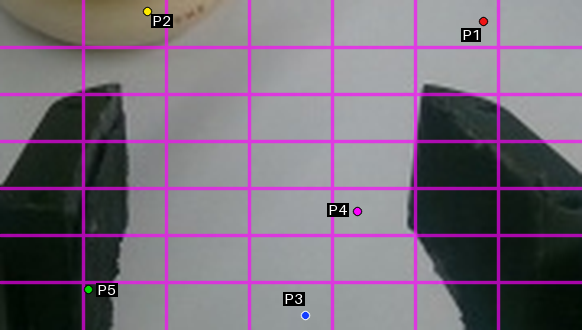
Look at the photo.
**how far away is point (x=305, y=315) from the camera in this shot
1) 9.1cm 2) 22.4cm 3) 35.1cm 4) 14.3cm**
2) 22.4cm

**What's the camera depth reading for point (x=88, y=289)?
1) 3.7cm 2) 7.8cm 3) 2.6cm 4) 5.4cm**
2) 7.8cm

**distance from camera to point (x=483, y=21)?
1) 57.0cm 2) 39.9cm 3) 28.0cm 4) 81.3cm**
3) 28.0cm

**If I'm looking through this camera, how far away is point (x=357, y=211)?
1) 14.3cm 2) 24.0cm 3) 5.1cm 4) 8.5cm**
2) 24.0cm

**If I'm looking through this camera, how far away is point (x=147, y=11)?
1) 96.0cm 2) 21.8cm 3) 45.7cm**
2) 21.8cm

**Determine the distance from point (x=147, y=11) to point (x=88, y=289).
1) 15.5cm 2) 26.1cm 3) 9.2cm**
1) 15.5cm

